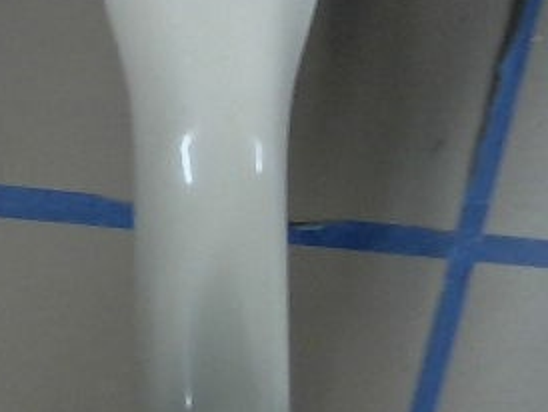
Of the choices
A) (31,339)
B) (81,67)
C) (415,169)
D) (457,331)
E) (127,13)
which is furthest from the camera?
(457,331)

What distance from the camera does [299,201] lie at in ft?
0.95

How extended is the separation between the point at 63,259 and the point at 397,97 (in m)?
0.11

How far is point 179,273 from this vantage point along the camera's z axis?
0.13 m

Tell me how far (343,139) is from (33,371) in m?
0.12

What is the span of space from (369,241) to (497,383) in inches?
3.03

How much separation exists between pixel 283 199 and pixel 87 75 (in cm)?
13.5

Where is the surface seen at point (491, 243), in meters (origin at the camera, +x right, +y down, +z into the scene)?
(0.070, 0.012, 0.318)

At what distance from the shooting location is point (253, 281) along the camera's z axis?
0.13 m

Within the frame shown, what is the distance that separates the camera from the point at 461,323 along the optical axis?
0.33m

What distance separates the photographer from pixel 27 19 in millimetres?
246

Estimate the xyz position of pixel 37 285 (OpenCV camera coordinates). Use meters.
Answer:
(-0.071, 0.024, 0.273)

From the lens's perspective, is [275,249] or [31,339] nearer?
[275,249]

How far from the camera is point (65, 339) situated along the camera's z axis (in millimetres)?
282

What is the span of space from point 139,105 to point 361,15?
156mm

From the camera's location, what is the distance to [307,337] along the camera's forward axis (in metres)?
0.31

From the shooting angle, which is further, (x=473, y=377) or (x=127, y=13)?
(x=473, y=377)

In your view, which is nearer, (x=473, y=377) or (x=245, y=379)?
(x=245, y=379)

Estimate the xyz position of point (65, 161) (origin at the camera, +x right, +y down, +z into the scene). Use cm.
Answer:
(-6.0, -1.3, 26.3)

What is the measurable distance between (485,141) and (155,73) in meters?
0.19

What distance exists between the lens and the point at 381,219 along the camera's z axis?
30.2cm

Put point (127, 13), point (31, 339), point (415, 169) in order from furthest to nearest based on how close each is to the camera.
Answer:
point (415, 169), point (31, 339), point (127, 13)

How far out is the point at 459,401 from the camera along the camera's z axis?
0.34 meters
